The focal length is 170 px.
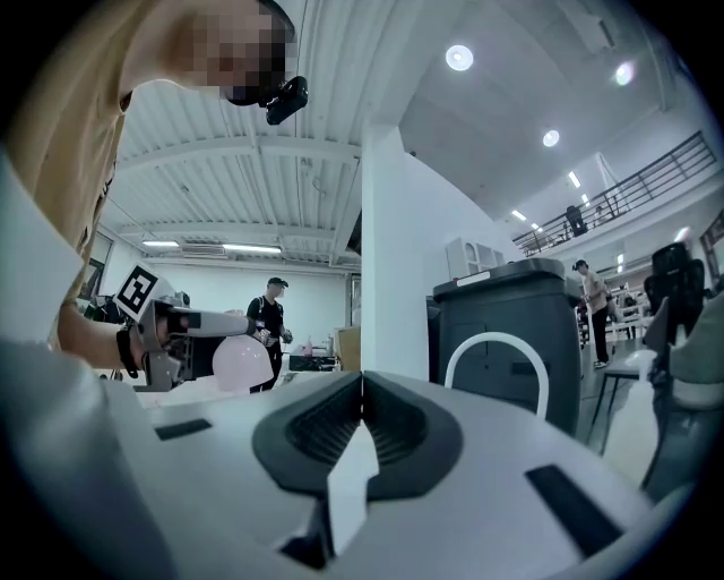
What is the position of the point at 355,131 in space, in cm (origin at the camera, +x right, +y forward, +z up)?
(-6.6, 122.2, 138.0)

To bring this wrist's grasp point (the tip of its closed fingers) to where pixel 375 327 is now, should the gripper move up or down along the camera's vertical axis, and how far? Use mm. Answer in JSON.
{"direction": "down", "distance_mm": 91}

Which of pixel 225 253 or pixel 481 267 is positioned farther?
pixel 225 253

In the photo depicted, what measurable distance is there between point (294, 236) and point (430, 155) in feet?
11.158

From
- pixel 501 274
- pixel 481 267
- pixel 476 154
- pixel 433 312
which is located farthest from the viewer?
pixel 476 154

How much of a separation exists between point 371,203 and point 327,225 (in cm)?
200.4

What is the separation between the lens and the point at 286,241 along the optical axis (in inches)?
115.01

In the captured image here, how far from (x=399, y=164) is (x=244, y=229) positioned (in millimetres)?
2651

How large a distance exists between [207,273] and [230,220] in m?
1.635

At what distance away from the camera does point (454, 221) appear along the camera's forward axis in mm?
1955

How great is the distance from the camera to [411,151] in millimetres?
3073

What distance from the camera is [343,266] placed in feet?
11.490

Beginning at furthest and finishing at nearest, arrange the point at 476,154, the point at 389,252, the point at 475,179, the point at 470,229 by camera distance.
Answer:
1. the point at 475,179
2. the point at 476,154
3. the point at 470,229
4. the point at 389,252

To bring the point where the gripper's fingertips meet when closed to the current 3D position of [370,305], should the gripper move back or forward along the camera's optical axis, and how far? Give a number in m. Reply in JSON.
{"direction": "forward", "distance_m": 0.542}

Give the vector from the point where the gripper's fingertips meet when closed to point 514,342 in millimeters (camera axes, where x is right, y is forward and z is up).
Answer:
(249, 109, -36)

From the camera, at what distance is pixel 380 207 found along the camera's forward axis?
2.409 feet

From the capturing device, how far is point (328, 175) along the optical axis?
5.487 ft

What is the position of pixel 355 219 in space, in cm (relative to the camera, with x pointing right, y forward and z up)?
(-9.6, 213.4, 88.0)

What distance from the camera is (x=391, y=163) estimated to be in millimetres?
843

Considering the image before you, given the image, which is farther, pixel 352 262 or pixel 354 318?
pixel 352 262

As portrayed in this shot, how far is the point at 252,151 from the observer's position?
113.6cm

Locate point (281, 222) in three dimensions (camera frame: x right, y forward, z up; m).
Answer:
(-1.287, 2.456, 1.014)

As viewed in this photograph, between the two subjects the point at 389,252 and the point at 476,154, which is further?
the point at 476,154

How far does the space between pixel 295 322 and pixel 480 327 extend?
3230 millimetres

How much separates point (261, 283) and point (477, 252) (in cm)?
377.2

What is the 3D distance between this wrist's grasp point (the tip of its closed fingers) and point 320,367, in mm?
1558

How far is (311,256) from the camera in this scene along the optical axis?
3449mm
